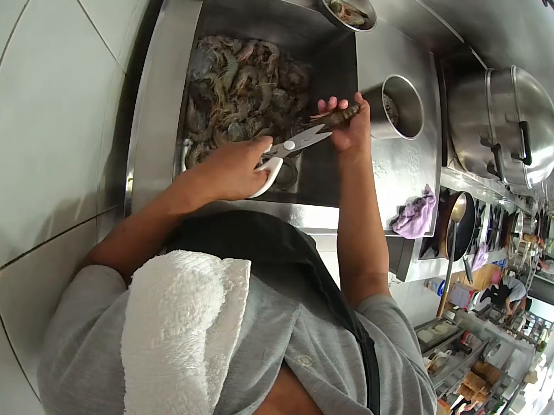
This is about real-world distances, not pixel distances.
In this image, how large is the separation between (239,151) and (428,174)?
635mm

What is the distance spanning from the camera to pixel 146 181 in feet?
1.321

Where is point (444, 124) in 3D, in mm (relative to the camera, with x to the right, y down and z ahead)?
(583, -281, 656)

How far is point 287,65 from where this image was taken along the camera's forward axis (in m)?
0.703

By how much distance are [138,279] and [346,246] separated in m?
0.316

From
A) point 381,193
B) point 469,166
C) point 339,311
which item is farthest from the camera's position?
point 469,166

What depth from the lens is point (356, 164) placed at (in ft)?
1.253

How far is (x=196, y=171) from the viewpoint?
0.298 meters

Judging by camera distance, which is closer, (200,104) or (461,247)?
(200,104)

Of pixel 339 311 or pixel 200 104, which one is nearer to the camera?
pixel 339 311

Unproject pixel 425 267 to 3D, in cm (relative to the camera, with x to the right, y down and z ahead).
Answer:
(61.7, 23.9, 84.6)

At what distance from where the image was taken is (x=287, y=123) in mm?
765

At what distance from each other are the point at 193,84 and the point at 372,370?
770mm

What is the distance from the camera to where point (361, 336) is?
217 mm

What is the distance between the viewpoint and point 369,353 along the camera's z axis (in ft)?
0.653

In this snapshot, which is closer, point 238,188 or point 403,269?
point 238,188

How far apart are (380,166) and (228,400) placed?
1.971 ft

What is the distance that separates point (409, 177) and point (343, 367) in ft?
2.001

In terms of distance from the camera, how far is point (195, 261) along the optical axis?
0.570ft

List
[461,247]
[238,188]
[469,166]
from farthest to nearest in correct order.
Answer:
[461,247], [469,166], [238,188]

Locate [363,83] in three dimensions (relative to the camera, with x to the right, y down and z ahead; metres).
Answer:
(0.231, -0.319, 0.551)

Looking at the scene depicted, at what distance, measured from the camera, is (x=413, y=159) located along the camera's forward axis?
2.093 feet

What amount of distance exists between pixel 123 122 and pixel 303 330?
0.538 m
